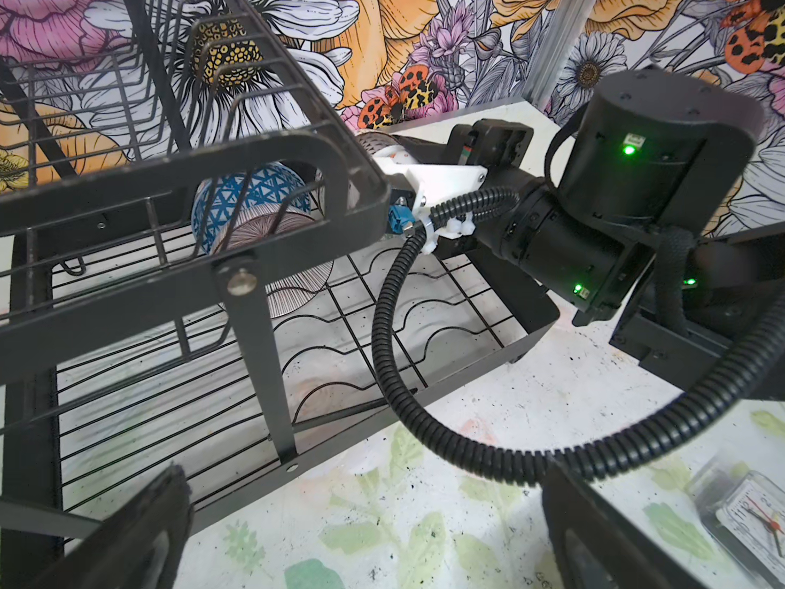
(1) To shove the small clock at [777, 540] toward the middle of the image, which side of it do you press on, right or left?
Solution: right
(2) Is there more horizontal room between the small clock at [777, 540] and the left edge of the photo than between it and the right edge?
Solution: yes
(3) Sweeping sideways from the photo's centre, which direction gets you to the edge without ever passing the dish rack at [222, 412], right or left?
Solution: right
